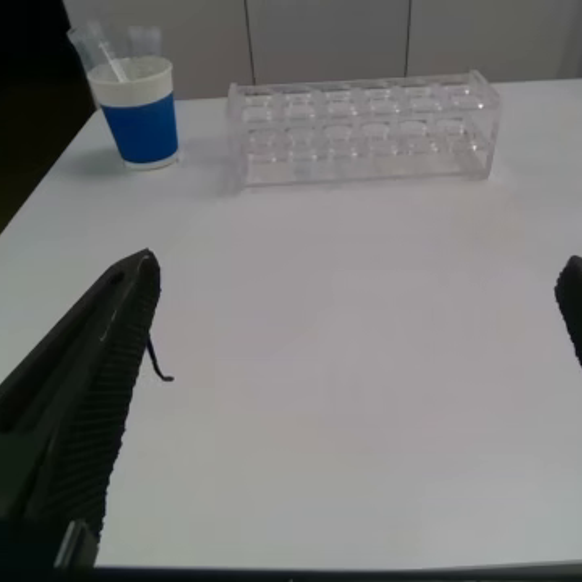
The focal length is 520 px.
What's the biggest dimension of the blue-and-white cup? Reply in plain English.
I make the blue-and-white cup about 10.3 cm.

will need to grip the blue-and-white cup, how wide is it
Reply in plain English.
Roughly 6.3 cm.

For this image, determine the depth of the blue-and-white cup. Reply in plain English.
Somewhere near 47.4 cm.

